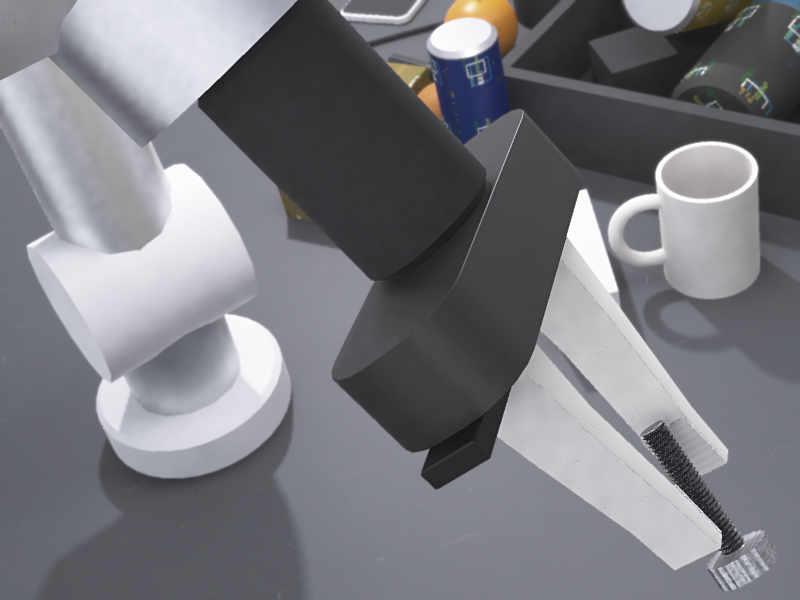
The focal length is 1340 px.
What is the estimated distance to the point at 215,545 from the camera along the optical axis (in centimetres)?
84.8

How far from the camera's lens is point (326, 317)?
0.991 metres

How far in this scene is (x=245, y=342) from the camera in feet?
3.065

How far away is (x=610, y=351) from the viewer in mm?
378

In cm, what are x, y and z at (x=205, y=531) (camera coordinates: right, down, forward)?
(-12.4, 14.8, 85.8)

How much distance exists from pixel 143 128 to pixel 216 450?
0.588 metres

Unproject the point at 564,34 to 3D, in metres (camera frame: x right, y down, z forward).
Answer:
(0.136, -0.220, 1.113)

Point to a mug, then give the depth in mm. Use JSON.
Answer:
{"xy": [697, 229], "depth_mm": 888}

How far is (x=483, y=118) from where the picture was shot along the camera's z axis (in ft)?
3.318

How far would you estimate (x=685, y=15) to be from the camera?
99.4 centimetres

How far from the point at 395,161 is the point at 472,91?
26.98 inches

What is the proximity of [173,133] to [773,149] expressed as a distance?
0.550 metres

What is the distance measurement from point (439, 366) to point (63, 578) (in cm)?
61.8

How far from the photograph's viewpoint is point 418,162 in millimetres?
325

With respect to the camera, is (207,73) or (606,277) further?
(606,277)

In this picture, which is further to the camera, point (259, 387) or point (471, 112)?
point (471, 112)

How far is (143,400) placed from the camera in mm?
894

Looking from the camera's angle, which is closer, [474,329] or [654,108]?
[474,329]
